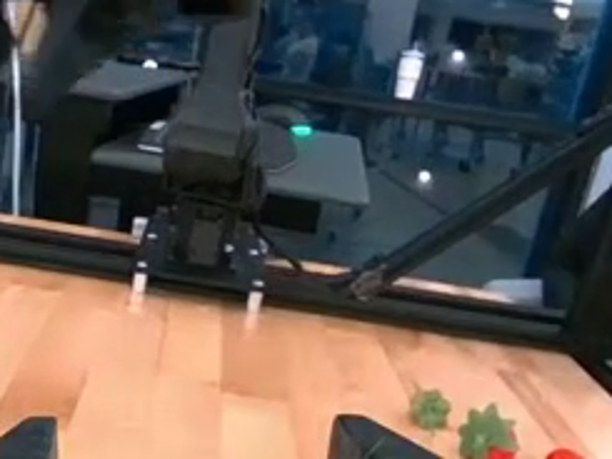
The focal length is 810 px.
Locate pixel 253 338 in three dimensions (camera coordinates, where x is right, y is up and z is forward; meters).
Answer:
(-0.047, -0.093, 0.696)

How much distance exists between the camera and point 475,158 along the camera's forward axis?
3.814 m

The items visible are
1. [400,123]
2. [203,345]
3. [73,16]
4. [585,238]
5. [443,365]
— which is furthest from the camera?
[400,123]

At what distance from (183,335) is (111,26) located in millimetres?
349

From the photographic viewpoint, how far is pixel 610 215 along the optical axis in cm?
81.7

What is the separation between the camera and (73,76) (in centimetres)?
35.2

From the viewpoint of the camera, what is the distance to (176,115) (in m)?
0.708

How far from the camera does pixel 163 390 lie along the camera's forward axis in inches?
21.80

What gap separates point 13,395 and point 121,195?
2.090 feet

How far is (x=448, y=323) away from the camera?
2.706 ft

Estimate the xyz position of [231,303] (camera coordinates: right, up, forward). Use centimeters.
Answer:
(-7.3, -7.0, 77.3)

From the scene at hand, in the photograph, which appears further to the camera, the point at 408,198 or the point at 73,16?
the point at 408,198

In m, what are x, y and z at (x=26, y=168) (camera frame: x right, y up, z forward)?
(-0.399, 0.091, 1.118)

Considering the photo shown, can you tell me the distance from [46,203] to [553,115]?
3.059 meters

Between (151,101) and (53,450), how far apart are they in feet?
3.782

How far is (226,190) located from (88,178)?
0.429 metres

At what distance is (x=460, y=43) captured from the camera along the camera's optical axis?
145.52 inches

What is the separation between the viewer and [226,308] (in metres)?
0.754

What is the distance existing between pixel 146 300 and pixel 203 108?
17.9cm

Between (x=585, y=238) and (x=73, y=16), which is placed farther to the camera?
(x=585, y=238)

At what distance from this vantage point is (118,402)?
1.704 feet

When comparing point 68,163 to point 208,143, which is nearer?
point 208,143

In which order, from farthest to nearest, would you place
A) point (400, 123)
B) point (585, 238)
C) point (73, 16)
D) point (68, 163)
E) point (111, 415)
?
point (400, 123) → point (68, 163) → point (585, 238) → point (111, 415) → point (73, 16)
